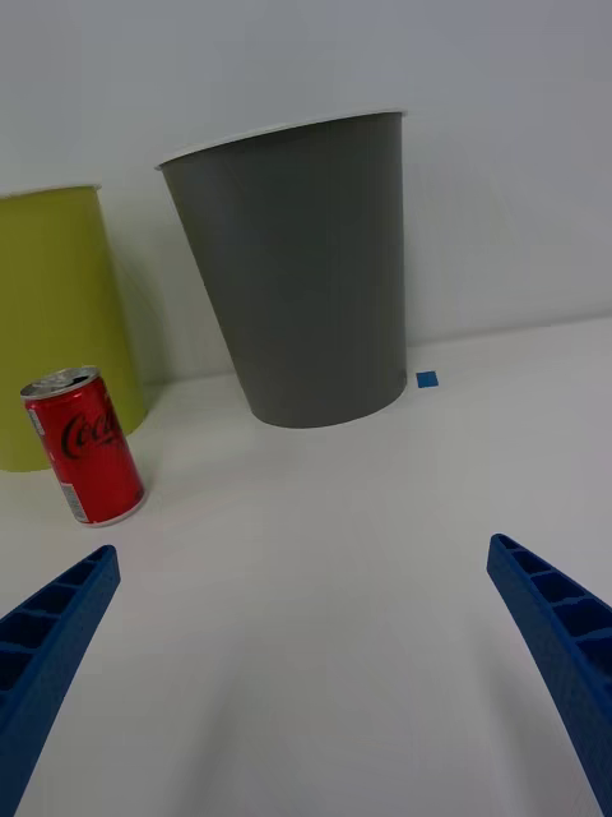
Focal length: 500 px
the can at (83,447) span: 0.111m
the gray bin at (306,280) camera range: 0.373m
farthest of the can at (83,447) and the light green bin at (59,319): the light green bin
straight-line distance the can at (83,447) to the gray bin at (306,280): 0.196m
